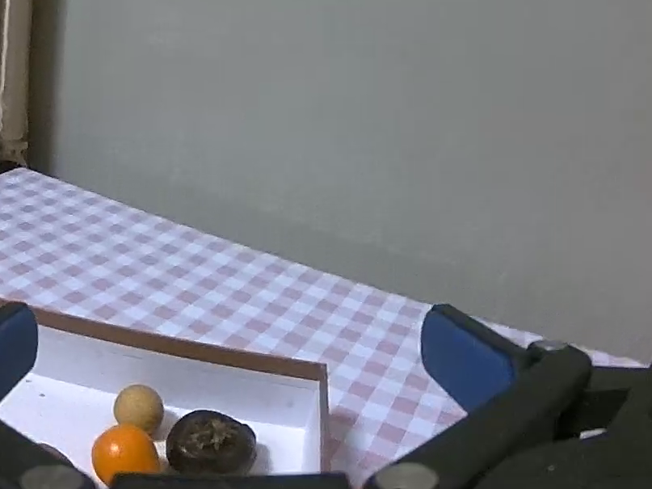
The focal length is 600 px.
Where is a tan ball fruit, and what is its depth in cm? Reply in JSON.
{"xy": [139, 406], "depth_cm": 28.3}
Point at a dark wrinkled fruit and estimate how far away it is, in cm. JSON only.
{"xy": [209, 440], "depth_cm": 26.1}
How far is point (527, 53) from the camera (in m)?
0.44
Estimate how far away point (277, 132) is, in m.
0.56
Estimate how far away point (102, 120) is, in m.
0.67
